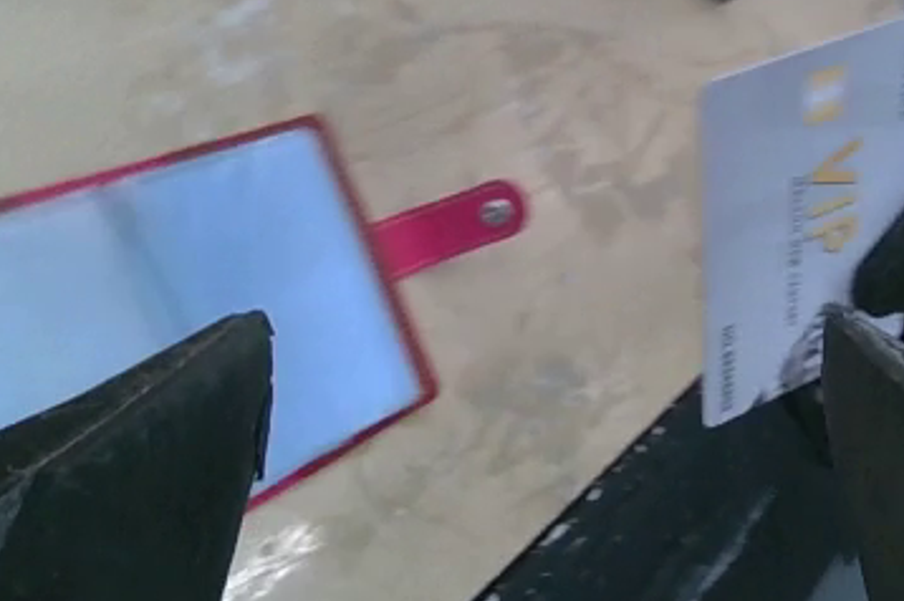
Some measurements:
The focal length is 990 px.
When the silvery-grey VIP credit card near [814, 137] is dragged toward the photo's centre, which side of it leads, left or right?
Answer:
left
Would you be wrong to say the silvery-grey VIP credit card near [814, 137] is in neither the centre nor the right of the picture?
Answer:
yes
